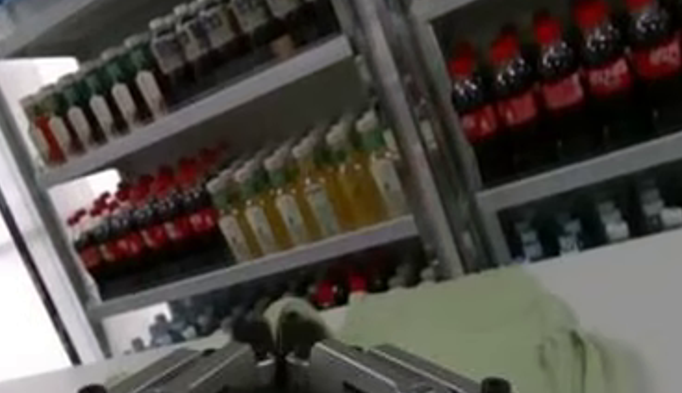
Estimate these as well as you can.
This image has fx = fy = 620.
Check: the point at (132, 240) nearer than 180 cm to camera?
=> Yes
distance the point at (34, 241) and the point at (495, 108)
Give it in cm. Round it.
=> ~198 cm
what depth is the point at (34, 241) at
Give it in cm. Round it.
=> 235 cm from the camera.
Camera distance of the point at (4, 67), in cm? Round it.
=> Roughly 214 cm from the viewpoint.
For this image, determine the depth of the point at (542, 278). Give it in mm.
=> Its depth is about 580 mm.
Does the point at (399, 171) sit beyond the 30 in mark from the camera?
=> Yes
